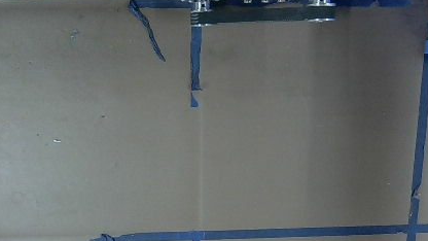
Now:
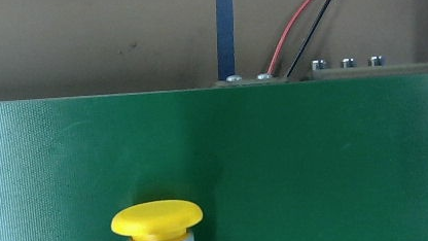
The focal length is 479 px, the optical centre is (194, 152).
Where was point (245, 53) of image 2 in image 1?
out of view
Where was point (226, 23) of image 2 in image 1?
out of view
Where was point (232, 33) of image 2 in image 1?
out of view
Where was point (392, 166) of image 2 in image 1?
out of view
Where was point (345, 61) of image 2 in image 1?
out of view
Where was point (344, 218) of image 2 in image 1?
out of view
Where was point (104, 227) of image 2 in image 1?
out of view
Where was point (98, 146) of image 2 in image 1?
out of view
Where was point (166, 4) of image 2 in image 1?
out of view
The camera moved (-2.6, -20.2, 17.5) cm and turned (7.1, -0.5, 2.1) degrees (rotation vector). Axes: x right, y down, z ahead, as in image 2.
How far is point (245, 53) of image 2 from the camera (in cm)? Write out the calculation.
In image 1: out of view, so can't triangulate
Estimated depth ≈ 29.2 cm
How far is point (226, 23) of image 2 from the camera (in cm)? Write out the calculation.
In image 1: out of view, so can't triangulate
Estimated depth ≈ 29.0 cm
